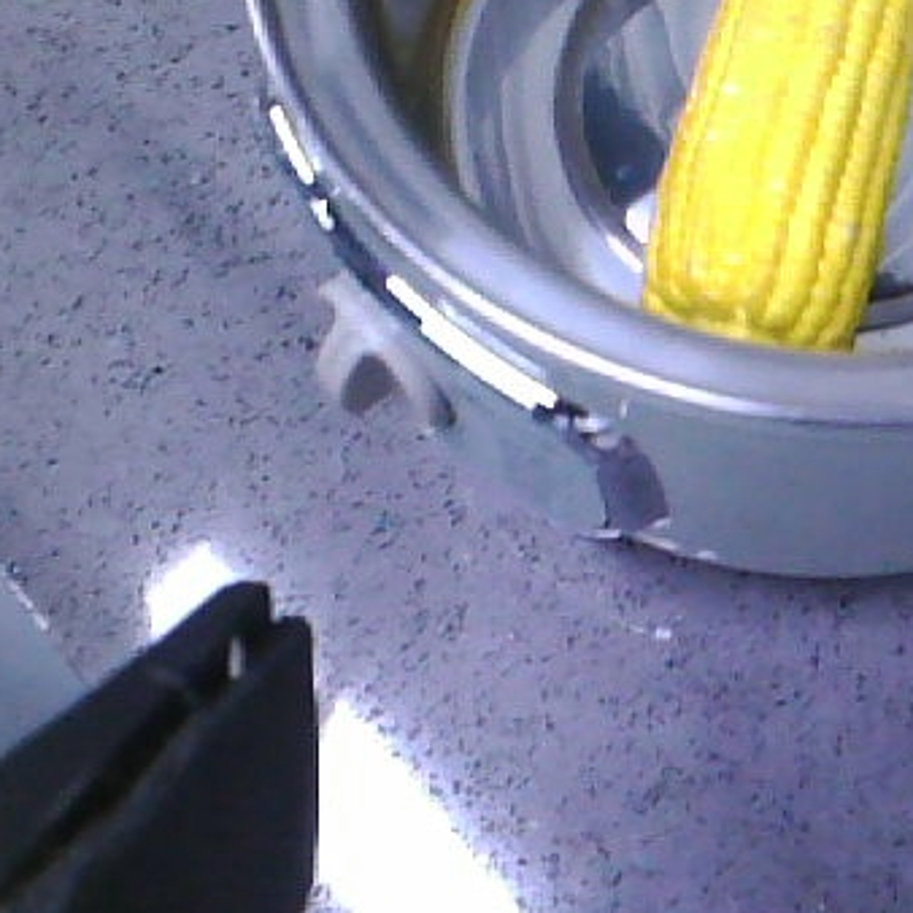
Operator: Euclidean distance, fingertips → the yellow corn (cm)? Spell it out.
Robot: Twenty centimetres
